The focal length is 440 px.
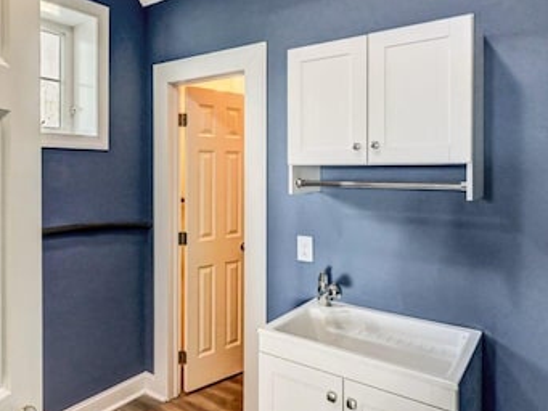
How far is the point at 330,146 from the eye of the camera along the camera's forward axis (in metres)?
1.89

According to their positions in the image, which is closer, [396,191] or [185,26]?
[396,191]

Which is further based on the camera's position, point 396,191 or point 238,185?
point 238,185

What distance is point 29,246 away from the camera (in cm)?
90

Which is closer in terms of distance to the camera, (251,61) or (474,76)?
(474,76)

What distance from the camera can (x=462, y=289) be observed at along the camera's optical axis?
196 centimetres

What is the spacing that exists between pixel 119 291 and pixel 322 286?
4.26 ft

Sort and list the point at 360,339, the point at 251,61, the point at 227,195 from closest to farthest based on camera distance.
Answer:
the point at 360,339
the point at 251,61
the point at 227,195

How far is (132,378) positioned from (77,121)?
1.68m

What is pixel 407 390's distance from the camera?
151 centimetres

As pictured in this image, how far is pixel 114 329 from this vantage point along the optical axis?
104 inches

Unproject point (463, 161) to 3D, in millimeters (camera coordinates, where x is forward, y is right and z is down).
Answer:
(1677, 634, -159)

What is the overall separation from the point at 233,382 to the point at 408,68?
2421 millimetres

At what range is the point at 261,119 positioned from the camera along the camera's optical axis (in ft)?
7.81

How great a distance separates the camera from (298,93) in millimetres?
1929

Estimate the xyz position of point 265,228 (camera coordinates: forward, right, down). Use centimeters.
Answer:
(241, -6, 12)

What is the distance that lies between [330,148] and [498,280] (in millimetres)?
806

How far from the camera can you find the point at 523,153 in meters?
1.84

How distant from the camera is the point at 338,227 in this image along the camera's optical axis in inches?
86.6

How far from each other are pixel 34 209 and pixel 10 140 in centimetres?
17

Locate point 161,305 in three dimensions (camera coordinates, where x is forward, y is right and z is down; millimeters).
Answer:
(2811, -744, 651)

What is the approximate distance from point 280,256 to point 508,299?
3.22ft

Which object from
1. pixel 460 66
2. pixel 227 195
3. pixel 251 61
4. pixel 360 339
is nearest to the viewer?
pixel 460 66
